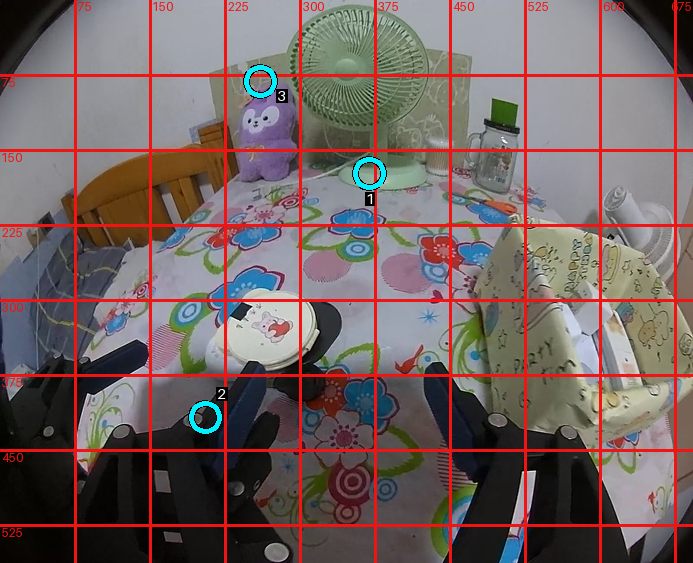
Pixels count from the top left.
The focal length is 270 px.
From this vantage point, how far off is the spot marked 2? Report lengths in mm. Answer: About 73mm.
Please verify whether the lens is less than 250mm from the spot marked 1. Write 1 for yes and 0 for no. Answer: 0
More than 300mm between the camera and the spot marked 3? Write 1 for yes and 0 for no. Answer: 1
